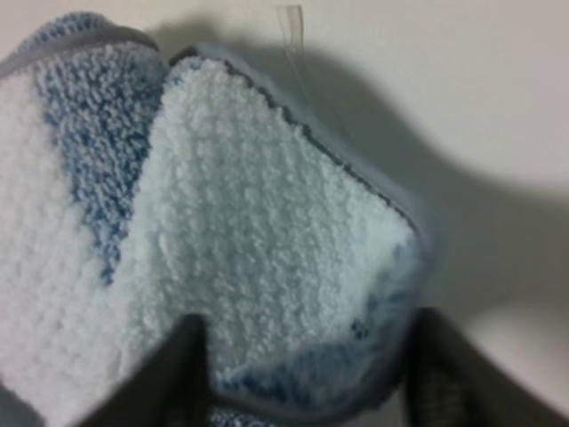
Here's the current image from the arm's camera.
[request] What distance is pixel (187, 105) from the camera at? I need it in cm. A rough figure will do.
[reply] The depth is 16 cm.
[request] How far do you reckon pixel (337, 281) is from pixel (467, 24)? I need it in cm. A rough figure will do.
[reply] I'd say 9 cm.
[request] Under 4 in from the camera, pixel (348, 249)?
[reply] Nope
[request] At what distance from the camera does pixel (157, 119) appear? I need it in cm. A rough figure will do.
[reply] The depth is 17 cm.
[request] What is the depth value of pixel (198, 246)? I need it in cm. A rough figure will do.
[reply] About 16 cm from the camera.
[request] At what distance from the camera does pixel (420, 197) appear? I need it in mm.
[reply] The camera is 173 mm from pixel (420, 197).
